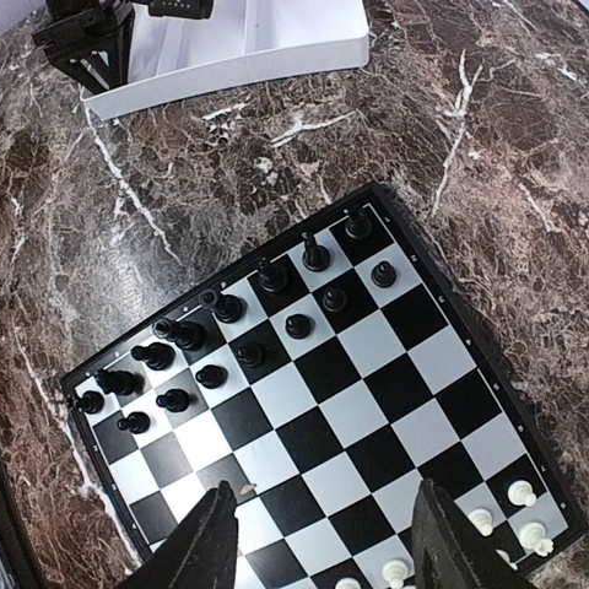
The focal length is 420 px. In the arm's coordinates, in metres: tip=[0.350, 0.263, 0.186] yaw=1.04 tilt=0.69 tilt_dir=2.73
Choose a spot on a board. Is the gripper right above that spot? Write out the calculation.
Board: at (325, 436)
Where the gripper would land: (350, 441)
Error right in the image ≈ -0.016 m
Error up in the image ≈ 0.003 m
Image right, in the arm's axes = (cos(yaw), sin(yaw)) = (cos(1.04), sin(1.04)) = (0.506, 0.862)
Image up, in the arm's axes = (-sin(yaw), cos(yaw)) = (-0.862, 0.506)
Move = error right × image right + error up × image up = -0.016 × (0.506, 0.862) + 0.003 × (-0.862, 0.506) = (-0.011, -0.012) m
New position = tip + move = (0.350, 0.263) + (-0.011, -0.012) = (0.339, 0.251) m
Length of the move = √((-0.011)² + (-0.012)²) = 0.016 m
Lined up (within 0.02 m)? 0.016 < 0.02, so yes
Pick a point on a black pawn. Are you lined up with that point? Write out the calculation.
Black pawn: at (158, 355)
Where the gripper would land: (350, 441)
Error right in the image ≈ -0.125 m
Error up in the image ≈ 0.052 m
Image right, in the arm's axes = (cos(yaw), sin(yaw)) = (cos(1.04), sin(1.04)) = (0.506, 0.862)
Image up, in the arm's axes = (-sin(yaw), cos(yaw)) = (-0.862, 0.506)
Move = error right × image right + error up × image up = -0.125 × (0.506, 0.862) + 0.052 × (-0.862, 0.506) = (-0.108, -0.081) m
New position = tip + move = (0.350, 0.263) + (-0.108, -0.081) = (0.242, 0.182) m
Length of the move = √((-0.108)² + (-0.081)²) = 0.135 m
Lined up (within 0.02 m)? 0.135 ≥ 0.02, so no
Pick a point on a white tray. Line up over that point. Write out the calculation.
White tray: at (254, 42)
Where the gripper would land: (350, 441)
Error right in the image ≈ -0.080 m
Error up in the image ≈ 0.333 m
Image right, in the arm's axes = (cos(yaw), sin(yaw)) = (cos(1.04), sin(1.04)) = (0.506, 0.862)
Image up, in the arm's axes = (-sin(yaw), cos(yaw)) = (-0.862, 0.506)
Move = error right × image right + error up × image up = -0.080 × (0.506, 0.862) + 0.333 × (-0.862, 0.506) = (-0.328, 0.100) m
New position = tip + move = (0.350, 0.263) + (-0.328, 0.100) = (0.022, 0.363) m
Length of the move = √((-0.328)² + 0.100²) = 0.343 m
Already lined up (within 0.02 m)? 0.343 ≥ 0.02, so no
